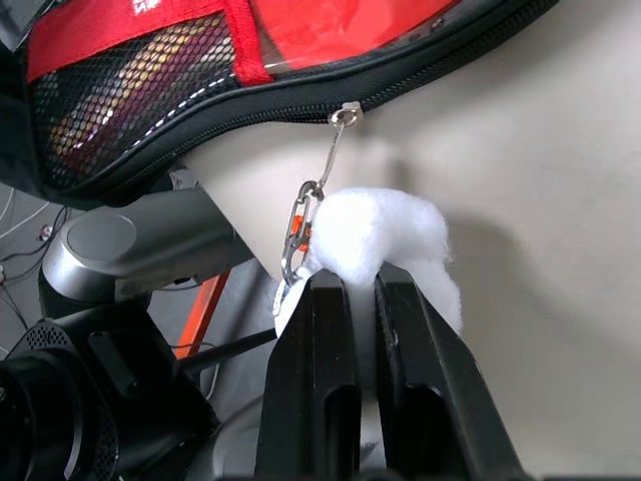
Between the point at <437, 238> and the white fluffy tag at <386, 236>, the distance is 0.7 inches.
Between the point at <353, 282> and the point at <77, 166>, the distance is 7.2 inches.
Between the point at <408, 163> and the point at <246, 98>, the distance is 2.3 inches.
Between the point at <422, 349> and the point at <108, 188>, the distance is 8.2 inches.
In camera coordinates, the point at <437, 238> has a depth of 3.8 inches.
